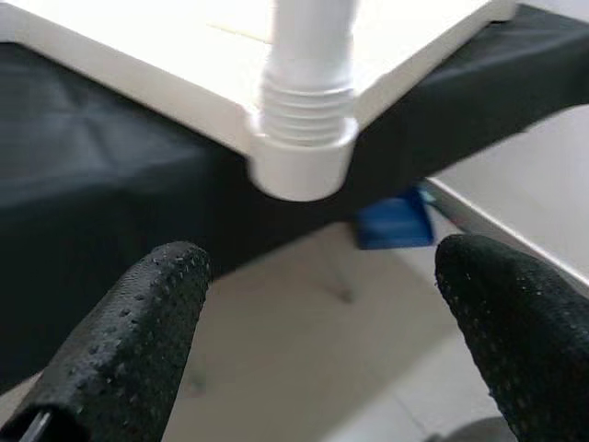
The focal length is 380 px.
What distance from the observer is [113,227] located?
8.79 inches

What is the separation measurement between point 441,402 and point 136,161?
875mm

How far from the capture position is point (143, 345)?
0.062 metres

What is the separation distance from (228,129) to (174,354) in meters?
0.190

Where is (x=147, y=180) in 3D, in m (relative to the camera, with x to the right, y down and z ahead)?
(-0.095, -0.025, 0.235)

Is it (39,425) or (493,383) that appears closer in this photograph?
(39,425)

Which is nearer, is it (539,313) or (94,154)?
(539,313)

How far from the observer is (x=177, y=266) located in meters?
0.081

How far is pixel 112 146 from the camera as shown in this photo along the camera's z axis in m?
0.261

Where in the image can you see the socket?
(299, 166)

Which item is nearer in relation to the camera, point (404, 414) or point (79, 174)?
point (79, 174)

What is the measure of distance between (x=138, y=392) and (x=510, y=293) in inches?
2.77

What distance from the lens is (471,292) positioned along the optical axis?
0.276 feet

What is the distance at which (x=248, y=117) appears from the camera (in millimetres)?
221

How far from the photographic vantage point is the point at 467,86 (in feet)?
1.218

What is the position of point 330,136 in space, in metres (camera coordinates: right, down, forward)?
(0.018, -0.046, 0.202)

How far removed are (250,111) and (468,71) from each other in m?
0.268

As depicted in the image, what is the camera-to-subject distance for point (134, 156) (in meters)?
0.254
